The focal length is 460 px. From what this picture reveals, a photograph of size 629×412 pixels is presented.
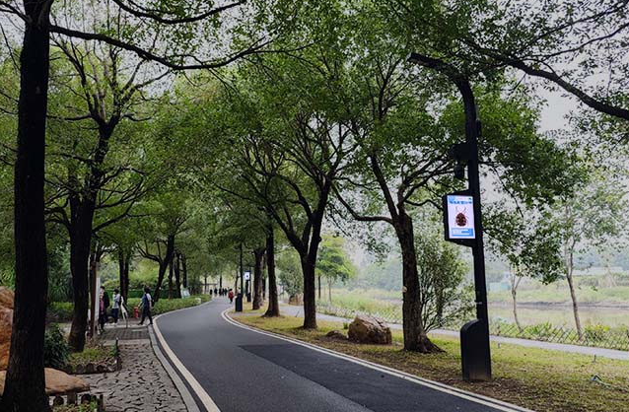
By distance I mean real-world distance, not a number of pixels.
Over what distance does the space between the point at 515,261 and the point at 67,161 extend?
11953 millimetres

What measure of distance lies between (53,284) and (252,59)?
2739 centimetres

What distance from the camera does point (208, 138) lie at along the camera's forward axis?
13.5 metres

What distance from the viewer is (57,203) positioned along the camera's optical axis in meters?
18.8

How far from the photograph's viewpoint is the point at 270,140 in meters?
16.7

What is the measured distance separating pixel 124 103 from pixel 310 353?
8379mm

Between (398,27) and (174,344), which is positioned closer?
(398,27)

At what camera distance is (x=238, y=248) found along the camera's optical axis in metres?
36.4

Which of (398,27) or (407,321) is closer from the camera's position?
(398,27)

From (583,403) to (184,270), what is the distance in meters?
43.2

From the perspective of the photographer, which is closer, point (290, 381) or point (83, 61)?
point (290, 381)

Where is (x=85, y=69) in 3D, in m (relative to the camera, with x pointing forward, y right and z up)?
(13.50, -6.56, 3.91)

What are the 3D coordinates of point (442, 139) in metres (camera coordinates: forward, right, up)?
(11.18, 3.09, 1.61)

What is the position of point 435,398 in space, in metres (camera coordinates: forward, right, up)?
(7.14, 1.88, -3.00)

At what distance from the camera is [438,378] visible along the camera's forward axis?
8823 millimetres

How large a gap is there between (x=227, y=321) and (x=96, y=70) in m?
14.3

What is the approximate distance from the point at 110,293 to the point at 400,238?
4470 cm

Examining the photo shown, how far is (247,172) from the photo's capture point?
19.8 metres

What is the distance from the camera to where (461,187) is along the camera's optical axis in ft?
44.2

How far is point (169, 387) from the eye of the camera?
26.5 ft

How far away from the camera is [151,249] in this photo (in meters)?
46.1

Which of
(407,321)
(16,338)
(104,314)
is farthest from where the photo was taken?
(104,314)

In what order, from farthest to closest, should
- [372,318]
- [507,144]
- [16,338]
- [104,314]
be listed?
1. [104,314]
2. [372,318]
3. [507,144]
4. [16,338]
